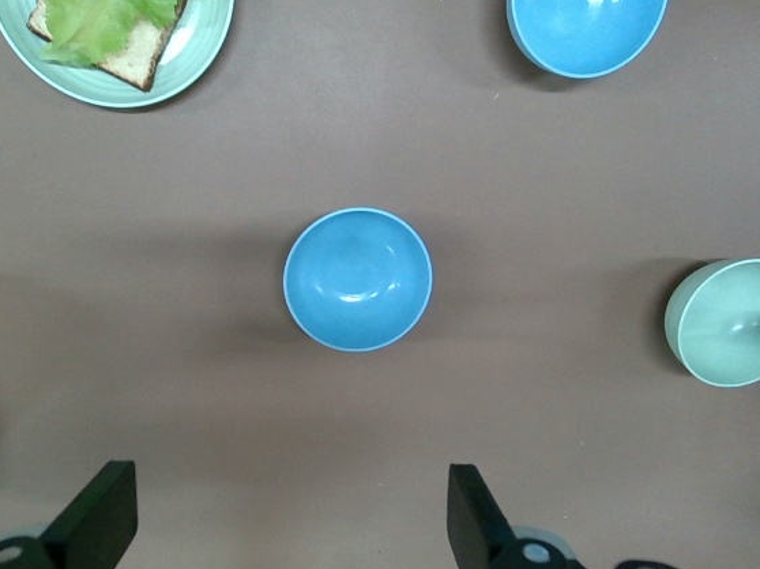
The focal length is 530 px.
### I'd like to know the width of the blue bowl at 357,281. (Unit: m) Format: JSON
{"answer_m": 0.137}

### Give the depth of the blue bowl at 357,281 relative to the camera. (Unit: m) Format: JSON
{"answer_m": 0.522}

